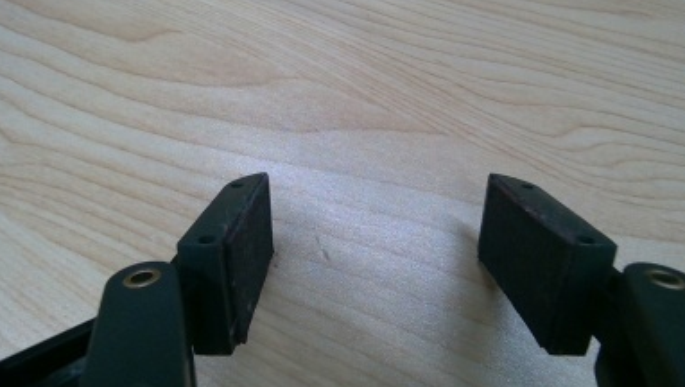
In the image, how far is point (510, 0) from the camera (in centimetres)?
16.4

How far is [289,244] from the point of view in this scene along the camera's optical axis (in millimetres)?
113

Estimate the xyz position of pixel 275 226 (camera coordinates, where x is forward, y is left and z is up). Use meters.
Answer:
(0.116, 0.020, -0.010)

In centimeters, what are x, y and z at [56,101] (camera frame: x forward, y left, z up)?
(13.8, 10.2, 3.3)

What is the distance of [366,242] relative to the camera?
11.3cm

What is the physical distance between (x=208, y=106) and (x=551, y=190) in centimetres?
11.7

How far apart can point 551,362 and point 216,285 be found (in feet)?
0.280

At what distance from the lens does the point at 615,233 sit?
11.5 cm

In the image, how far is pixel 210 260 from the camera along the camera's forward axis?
65 millimetres

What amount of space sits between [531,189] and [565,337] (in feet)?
0.103

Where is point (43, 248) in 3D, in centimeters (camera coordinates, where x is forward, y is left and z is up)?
(11.3, 8.7, -1.6)

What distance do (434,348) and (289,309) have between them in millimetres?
39

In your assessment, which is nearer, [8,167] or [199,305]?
[199,305]

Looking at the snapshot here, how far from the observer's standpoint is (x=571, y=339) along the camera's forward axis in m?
0.071

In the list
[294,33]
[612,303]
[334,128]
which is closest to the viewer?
[612,303]

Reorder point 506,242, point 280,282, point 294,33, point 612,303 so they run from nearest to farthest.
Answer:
point 612,303, point 506,242, point 280,282, point 294,33

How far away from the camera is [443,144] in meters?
0.130

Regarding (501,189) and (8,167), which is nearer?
(501,189)

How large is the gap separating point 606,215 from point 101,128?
166mm

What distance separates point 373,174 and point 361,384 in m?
0.060

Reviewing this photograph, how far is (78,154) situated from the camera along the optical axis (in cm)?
12.8

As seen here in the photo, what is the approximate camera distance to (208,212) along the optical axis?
0.076m
